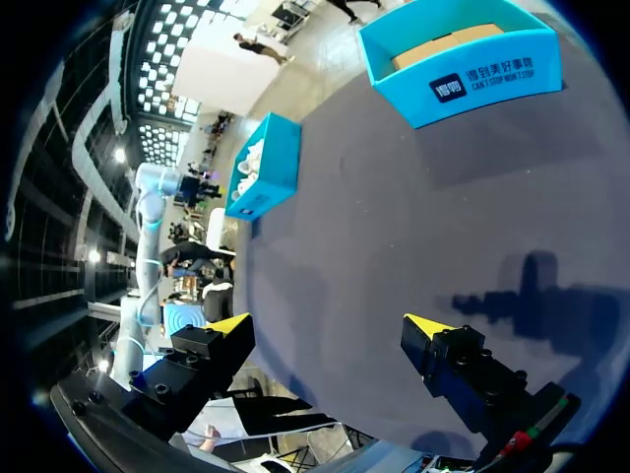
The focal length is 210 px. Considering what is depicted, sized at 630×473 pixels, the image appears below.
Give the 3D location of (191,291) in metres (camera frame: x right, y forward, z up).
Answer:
(-2.868, 3.555, -1.020)

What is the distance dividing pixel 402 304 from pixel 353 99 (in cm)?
55.9

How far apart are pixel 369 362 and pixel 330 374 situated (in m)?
0.131

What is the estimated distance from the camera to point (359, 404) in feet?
1.141

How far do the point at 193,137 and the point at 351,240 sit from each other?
27.466 ft

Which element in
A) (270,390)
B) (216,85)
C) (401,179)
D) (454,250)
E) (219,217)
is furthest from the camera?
(216,85)

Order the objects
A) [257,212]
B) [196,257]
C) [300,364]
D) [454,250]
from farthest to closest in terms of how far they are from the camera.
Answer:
[196,257]
[257,212]
[300,364]
[454,250]

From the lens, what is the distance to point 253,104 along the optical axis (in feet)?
15.994

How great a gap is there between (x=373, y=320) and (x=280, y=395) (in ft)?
7.925

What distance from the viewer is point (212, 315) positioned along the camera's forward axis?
149.1 cm

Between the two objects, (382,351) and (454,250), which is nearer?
(454,250)

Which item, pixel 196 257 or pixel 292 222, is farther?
pixel 196 257

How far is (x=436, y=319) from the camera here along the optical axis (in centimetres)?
28.0

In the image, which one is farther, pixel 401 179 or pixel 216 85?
pixel 216 85

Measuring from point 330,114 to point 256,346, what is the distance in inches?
35.71

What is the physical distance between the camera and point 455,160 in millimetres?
286

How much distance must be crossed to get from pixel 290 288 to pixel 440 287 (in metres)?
0.426

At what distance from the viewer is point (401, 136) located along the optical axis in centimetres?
37.4

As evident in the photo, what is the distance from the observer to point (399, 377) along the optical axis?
0.303 metres

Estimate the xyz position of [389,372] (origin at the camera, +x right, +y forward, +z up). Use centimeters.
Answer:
(11.3, 32.0, -24.4)

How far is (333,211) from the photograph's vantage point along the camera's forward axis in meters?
0.499

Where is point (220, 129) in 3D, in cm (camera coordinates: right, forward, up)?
(-413.1, 630.3, 432.3)

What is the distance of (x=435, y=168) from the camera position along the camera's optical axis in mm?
314
